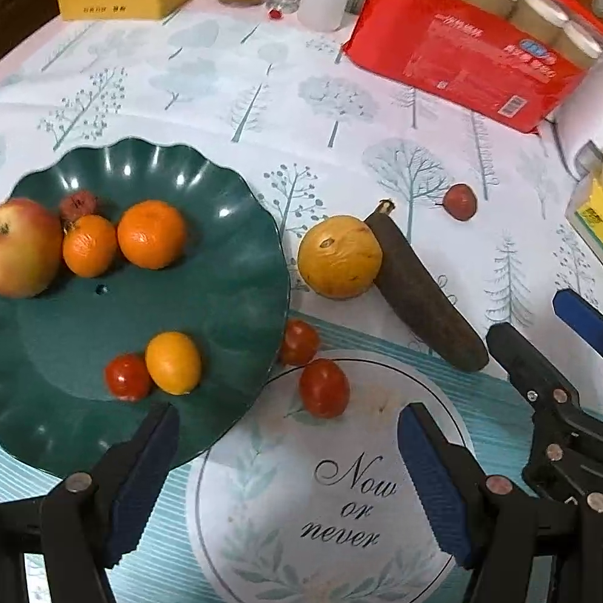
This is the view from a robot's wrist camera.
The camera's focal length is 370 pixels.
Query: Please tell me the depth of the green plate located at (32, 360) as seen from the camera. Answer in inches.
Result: 8.1
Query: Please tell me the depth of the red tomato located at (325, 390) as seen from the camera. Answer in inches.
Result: 8.4
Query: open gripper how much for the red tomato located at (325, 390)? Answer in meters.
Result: 0.030
